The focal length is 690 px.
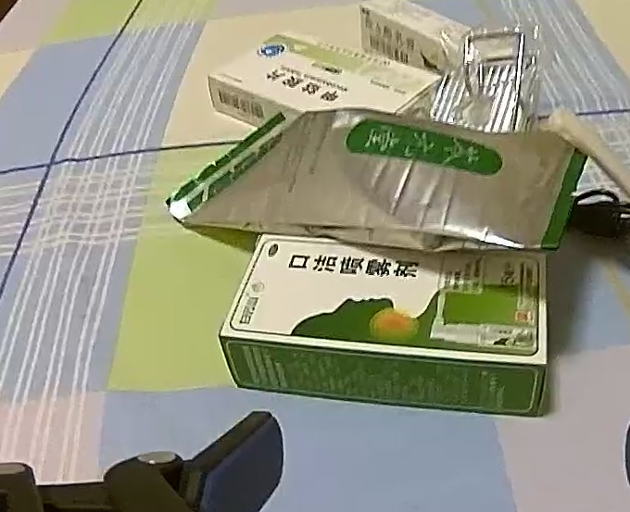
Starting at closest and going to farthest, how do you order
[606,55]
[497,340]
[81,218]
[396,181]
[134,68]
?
1. [497,340]
2. [396,181]
3. [81,218]
4. [606,55]
5. [134,68]

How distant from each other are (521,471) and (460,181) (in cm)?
10.3

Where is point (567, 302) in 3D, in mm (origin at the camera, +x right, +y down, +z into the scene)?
(101, 19, 266)

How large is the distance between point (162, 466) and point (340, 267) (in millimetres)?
158

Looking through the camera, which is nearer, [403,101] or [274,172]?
[274,172]

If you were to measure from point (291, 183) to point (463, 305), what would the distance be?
8.8 cm

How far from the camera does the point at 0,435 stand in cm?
25.2

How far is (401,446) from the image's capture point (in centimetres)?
22.9

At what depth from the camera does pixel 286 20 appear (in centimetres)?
48.5

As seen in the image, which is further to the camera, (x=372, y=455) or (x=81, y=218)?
(x=81, y=218)

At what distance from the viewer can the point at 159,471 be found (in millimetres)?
101

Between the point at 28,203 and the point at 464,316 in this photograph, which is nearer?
the point at 464,316

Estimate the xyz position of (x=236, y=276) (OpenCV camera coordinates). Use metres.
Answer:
(-0.035, 0.009, 0.302)

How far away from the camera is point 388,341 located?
0.742 ft

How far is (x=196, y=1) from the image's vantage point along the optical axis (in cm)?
53.2

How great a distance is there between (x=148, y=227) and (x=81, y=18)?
299 millimetres

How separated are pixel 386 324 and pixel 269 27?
0.317m

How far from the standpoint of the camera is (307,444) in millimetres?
234

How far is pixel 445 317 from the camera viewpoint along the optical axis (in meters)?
0.230

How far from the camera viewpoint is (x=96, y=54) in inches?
19.09

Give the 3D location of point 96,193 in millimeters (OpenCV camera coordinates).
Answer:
(-119, -33, 361)

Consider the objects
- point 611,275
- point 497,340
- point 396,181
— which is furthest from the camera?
point 611,275

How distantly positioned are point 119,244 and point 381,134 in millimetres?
142
